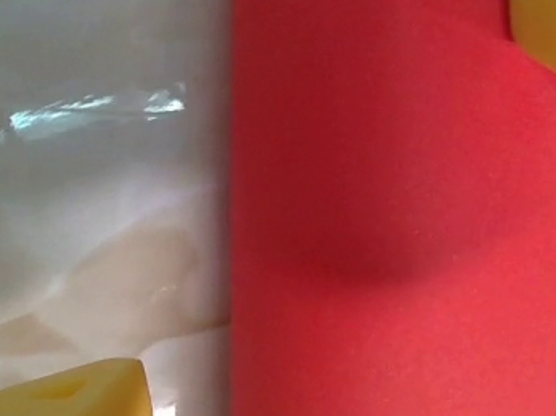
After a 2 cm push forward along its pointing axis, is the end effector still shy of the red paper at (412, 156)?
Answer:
Yes
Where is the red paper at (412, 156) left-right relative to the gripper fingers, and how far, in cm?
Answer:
1 cm to the right
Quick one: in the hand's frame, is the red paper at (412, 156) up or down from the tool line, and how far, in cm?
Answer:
2 cm up
